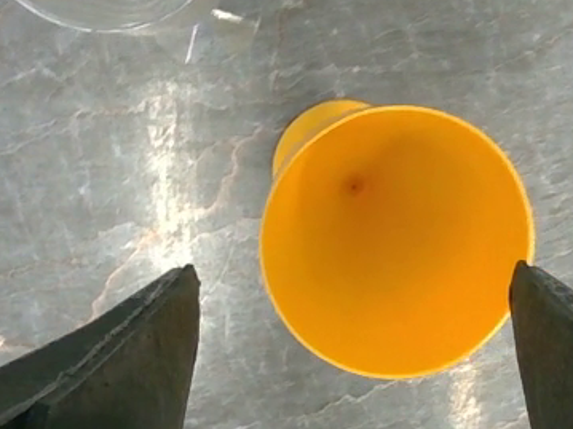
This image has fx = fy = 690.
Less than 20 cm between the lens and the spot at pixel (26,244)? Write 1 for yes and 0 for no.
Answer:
0
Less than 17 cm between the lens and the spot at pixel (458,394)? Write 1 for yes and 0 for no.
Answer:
0
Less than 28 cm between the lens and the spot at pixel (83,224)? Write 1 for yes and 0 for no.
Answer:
0
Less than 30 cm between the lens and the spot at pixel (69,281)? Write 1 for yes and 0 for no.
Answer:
0
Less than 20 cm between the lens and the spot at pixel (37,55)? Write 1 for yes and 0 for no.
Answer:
0
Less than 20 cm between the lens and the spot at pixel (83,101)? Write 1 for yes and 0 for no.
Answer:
0
